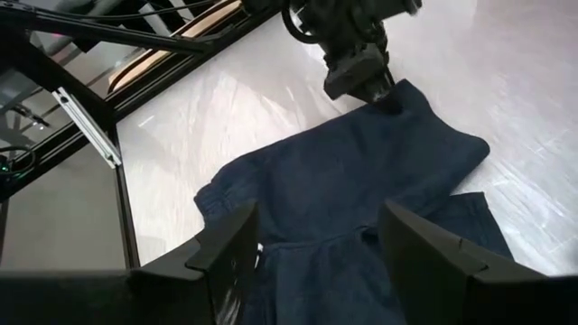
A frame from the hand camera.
sideways offset the dark blue garment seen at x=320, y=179 vs gripper
[A] right by 0.023 meters
[B] left by 0.023 meters
A
What is the projected distance from the fingertips to the dark blue garment along the approach direction?
[A] 0.228 meters
[B] 0.451 meters
A
